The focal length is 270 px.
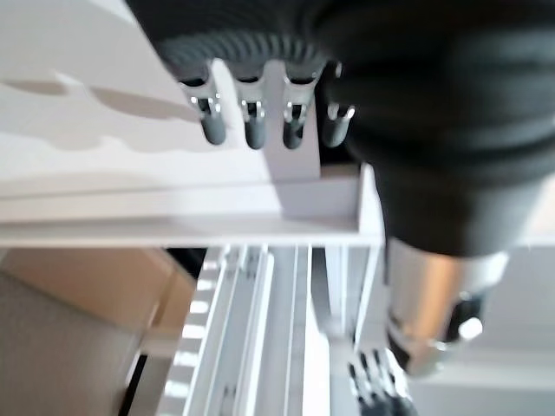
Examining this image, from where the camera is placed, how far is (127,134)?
0.679ft

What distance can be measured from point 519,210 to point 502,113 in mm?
24

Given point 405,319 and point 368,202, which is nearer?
point 405,319

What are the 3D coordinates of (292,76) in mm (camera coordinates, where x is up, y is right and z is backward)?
(63, 4, -117)

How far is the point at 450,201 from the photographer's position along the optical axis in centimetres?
6.1

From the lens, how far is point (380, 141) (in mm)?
64

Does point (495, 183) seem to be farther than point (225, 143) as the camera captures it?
No

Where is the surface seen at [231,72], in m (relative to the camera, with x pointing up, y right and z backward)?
(0.057, -0.020, -0.103)

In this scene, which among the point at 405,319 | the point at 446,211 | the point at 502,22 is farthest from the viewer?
the point at 405,319

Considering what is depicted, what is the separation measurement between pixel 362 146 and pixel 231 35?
0.139 feet

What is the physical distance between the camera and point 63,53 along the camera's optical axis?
169 millimetres

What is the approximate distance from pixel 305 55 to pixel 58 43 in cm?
18.4

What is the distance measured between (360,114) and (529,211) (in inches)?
1.75

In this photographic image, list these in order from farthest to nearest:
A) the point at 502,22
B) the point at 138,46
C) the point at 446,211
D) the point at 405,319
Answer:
the point at 138,46 > the point at 405,319 > the point at 446,211 > the point at 502,22

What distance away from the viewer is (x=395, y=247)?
83 mm

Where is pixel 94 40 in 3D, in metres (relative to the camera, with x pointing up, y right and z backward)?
(0.109, -0.113, -0.161)

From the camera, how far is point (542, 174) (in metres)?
0.054

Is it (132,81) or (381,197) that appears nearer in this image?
(381,197)

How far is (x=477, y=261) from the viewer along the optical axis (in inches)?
2.78

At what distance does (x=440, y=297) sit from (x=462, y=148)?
0.166 ft

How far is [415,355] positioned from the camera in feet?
0.368

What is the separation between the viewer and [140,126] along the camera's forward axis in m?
0.201

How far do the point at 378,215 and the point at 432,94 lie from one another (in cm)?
14.9
